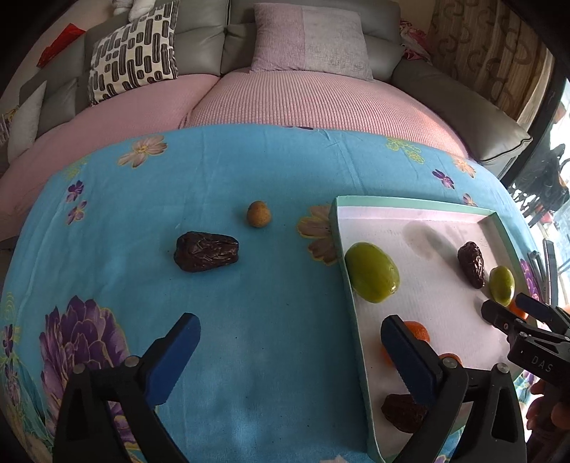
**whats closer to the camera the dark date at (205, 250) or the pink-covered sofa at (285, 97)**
The closer one is the dark date.

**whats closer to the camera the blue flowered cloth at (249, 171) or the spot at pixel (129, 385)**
The closer one is the spot at pixel (129, 385).

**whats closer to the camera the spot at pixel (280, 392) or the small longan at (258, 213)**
The closer one is the spot at pixel (280, 392).

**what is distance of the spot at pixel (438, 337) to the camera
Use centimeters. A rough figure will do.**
Depth: 16 cm.

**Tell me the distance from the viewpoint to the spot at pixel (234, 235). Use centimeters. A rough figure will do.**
Looks like 20 cm.

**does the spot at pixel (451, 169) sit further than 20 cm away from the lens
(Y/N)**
Y

